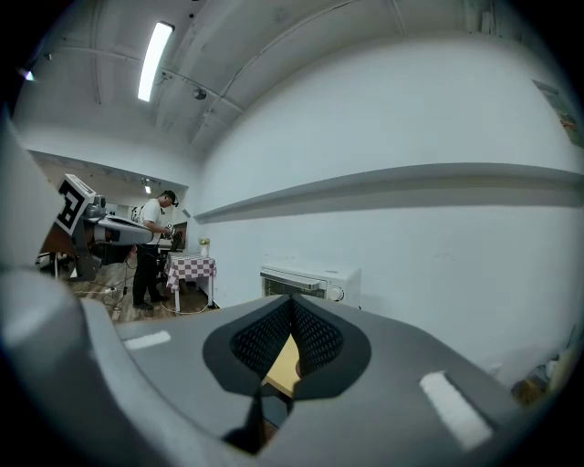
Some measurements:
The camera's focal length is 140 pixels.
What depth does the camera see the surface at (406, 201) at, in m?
About 0.601 meters.
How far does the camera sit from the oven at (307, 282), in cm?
45.8 centimeters from the camera.
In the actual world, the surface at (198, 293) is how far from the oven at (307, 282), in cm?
About 272.6 centimeters, straight-line.
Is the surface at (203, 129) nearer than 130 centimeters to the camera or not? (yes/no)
No
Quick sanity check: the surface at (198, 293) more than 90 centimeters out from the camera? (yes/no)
Yes
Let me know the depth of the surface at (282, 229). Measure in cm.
Maybe 112.5 centimeters.
